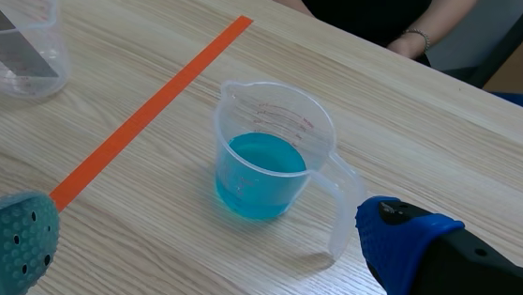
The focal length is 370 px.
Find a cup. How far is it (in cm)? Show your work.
Pixel: (275, 133)
Opposite edges: (259, 218), (314, 99)
Apparent size = √((314 − 259)² + (218 − 99)²) = 131 px
True size ≈ 10.7 cm
Depth = focal length × true size / apparent size = 370 × 10.7 / 131 = 30.2 cm
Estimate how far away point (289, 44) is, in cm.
47.4
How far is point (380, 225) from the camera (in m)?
0.102
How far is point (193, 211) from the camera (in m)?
0.324
